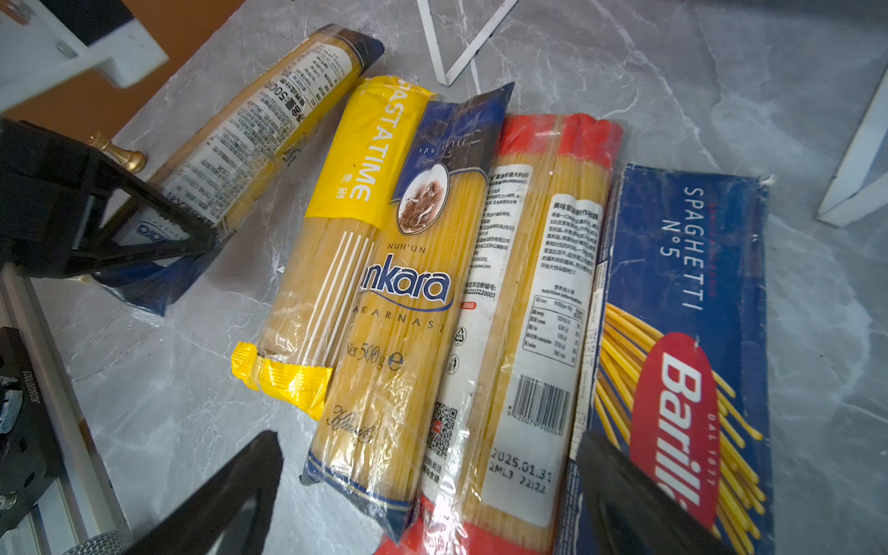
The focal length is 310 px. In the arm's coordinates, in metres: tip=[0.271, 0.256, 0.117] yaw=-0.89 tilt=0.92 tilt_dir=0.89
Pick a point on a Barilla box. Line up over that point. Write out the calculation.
Barilla box: pixel (682, 336)
Going straight down, the gripper lands at: (467, 434)
Gap right in the image ≈ 0.103 m
Gap up in the image ≈ 0.038 m
Image right, in the arm's axes = (cos(yaw), sin(yaw)) = (cos(-0.89), sin(-0.89)) = (0.629, -0.777)
Image up, in the arm's axes = (-sin(yaw), cos(yaw)) = (0.777, 0.629)
Move = gap right × image right + gap up × image up = 0.103 × (0.629, -0.777) + 0.038 × (0.777, 0.629) = (0.094, -0.056) m
New position = tip + move = (0.271, 0.256) + (0.094, -0.056) = (0.365, 0.200) m
Distance to move = √(0.094² + (-0.056)²) = 0.109 m
Lined up to begin with (within 0.02 m)? 0.109 ≥ 0.02, so no
